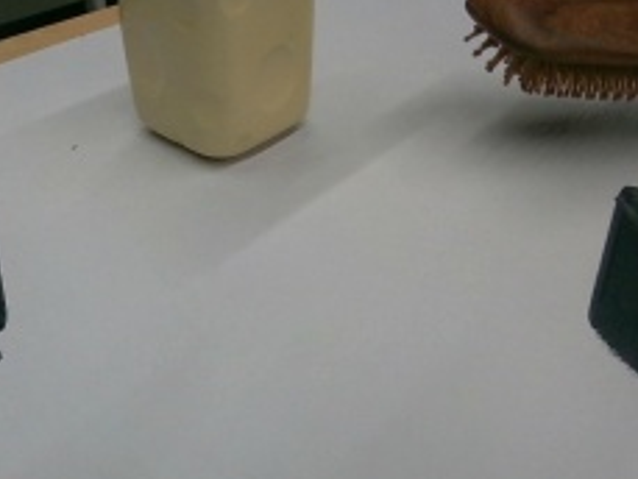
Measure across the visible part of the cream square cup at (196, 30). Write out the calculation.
Physical size ≈ 9.5 cm
Edges: (123, 30), (310, 30)
Apparent size = 310 - 123 = 187 px
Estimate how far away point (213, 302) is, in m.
0.245
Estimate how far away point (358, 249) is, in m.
0.269
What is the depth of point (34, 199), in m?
0.305
